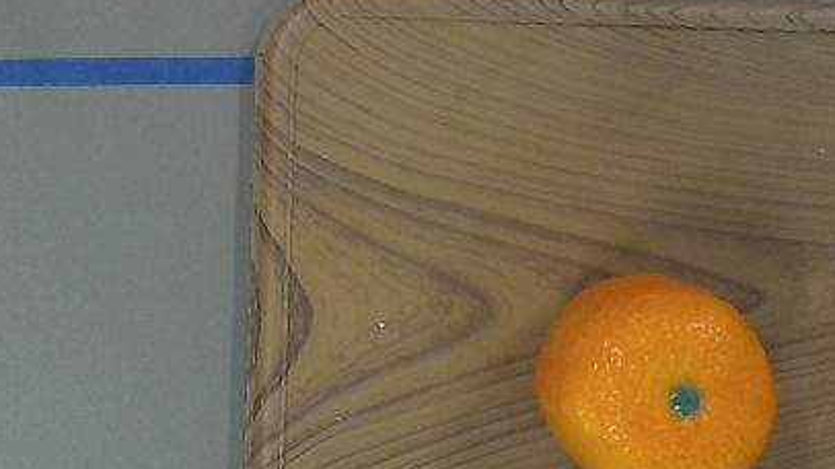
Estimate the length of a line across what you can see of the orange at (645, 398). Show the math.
Actual span: about 6.8 cm
Endpoints: (579, 464), (735, 309)
Span in the image = sqrt((735 - 579)^2 + (464 - 309)^2) = 220 px
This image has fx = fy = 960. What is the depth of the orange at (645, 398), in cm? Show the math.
Distance from the camera = focal length * actual span / span in the image = 960 * 6.8 / 220 = 29.7 cm
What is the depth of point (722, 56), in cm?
33.9
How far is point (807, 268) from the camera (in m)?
0.341
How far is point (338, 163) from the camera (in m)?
0.340
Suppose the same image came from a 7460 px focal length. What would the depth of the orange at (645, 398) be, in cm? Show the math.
Distance from the camera = focal length * actual span / span in the image = 7460 * 6.8 / 220 = 230.6 cm
